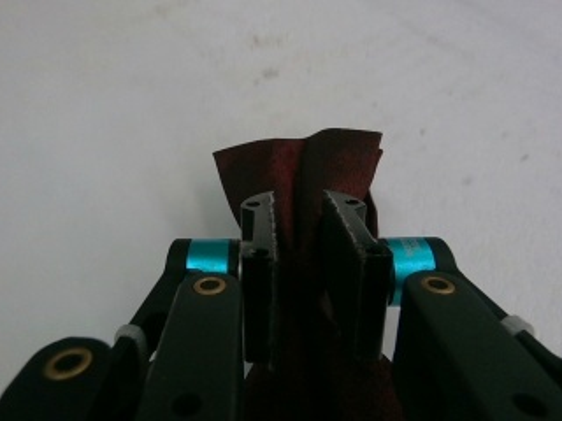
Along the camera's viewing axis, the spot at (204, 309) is 2.4 inches out.
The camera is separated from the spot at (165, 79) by 8.2 inches.
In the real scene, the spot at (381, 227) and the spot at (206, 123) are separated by 3.8 inches, point to point.
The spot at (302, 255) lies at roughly 4.4 inches from the camera.
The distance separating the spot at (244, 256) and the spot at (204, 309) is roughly 0.7 inches.
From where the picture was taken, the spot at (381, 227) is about 6.1 inches away.
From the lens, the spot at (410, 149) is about 7.1 inches away.
